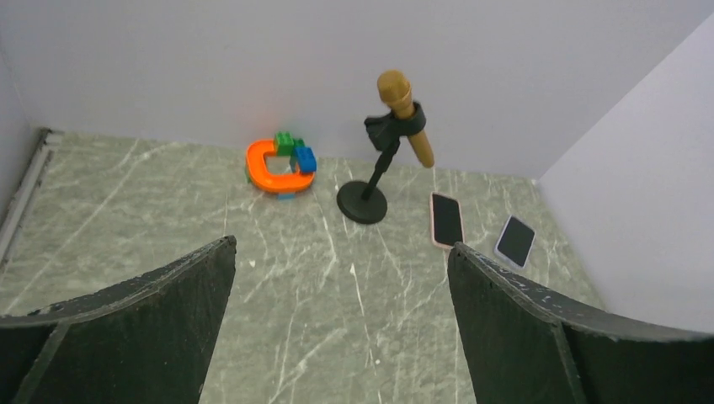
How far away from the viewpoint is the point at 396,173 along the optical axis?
34.10 inches

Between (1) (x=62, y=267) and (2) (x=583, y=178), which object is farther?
(2) (x=583, y=178)

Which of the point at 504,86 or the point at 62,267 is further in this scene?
the point at 504,86

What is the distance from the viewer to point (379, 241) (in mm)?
724

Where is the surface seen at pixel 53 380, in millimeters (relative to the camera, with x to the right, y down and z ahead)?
(-51, 30, 61)

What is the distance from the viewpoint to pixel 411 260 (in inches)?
28.37

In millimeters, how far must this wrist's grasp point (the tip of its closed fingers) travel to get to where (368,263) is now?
543

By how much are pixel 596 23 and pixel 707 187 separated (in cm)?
38.0

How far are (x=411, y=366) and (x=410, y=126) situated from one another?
388 millimetres

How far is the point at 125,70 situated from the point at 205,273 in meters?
0.625

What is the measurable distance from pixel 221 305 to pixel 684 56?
100.3 cm

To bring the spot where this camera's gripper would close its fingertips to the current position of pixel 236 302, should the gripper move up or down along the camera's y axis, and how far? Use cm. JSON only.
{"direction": "down", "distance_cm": 13.4}

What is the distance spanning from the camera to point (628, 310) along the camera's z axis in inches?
31.87

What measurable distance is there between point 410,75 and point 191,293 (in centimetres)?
66.7

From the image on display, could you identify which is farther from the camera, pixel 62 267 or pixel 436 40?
pixel 436 40

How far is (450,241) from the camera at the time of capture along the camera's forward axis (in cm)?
77.3

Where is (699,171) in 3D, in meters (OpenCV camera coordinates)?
(0.674, -0.065, 0.706)

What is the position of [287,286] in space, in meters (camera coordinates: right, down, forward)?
(-0.114, 0.136, 0.603)

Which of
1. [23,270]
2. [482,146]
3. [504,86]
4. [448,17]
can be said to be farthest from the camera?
[482,146]

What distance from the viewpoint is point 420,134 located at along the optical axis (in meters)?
0.617

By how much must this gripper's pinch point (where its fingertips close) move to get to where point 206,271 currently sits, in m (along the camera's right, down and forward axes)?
(-0.043, 0.005, -0.030)

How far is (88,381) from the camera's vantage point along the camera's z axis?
0.223ft

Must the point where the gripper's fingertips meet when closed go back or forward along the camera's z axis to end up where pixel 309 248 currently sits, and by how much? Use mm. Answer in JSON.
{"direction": "forward", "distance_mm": 511}

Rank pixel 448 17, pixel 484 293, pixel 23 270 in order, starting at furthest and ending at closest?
pixel 448 17
pixel 23 270
pixel 484 293

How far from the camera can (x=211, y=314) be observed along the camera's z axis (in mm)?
124

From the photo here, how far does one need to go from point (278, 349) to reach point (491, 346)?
493 millimetres

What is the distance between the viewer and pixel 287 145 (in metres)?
0.729
